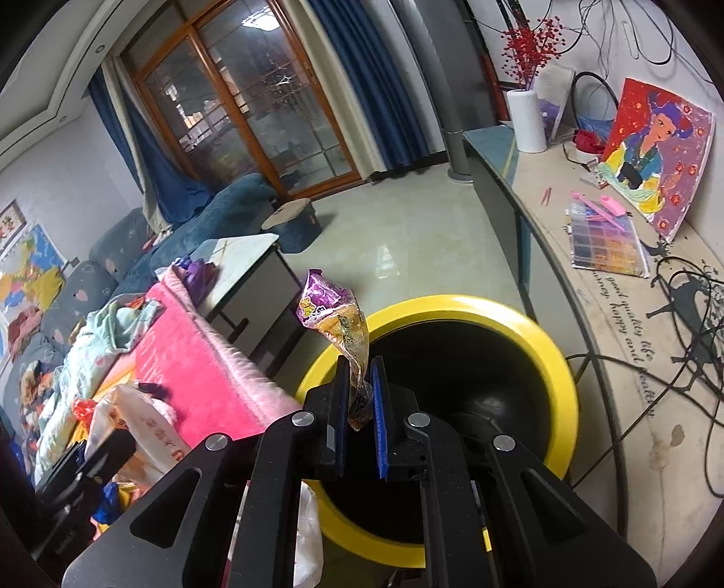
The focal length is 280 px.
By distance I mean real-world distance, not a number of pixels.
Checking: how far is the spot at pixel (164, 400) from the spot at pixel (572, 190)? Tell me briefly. approx 33.5 in
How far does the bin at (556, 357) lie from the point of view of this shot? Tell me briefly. About 7.6 in from the camera.
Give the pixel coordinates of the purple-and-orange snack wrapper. (335, 316)
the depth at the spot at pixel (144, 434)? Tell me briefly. Roughly 4.3 in from the viewpoint.
